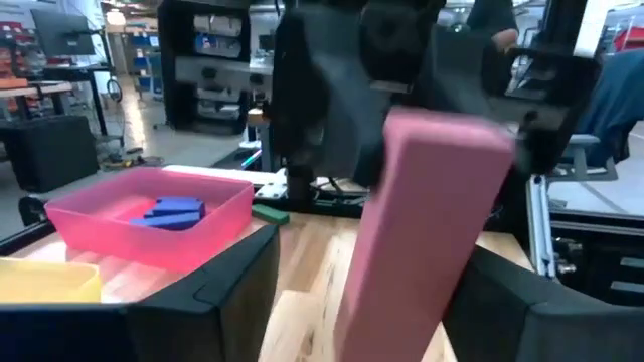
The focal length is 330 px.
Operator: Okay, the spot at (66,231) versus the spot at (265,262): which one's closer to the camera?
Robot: spot at (265,262)
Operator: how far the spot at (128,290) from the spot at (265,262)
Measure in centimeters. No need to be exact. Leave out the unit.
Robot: 40
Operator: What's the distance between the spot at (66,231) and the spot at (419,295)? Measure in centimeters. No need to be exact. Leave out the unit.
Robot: 55
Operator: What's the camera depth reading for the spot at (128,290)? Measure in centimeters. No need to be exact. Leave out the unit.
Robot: 40
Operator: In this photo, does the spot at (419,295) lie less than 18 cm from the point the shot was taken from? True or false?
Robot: true
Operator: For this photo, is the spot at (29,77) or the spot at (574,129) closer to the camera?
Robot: spot at (574,129)
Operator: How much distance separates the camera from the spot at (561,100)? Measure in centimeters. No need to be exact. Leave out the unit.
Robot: 14
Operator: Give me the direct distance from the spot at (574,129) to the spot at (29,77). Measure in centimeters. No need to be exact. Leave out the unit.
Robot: 431
